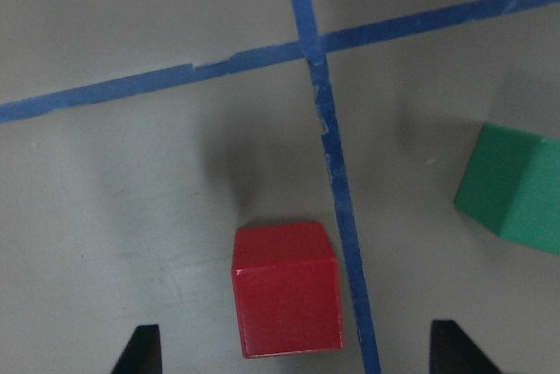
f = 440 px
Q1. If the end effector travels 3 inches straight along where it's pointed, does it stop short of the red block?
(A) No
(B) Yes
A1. A

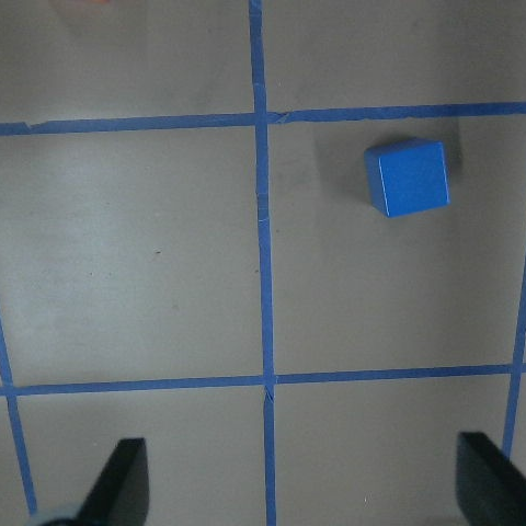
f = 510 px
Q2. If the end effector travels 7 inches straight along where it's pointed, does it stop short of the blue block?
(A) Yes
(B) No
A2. A

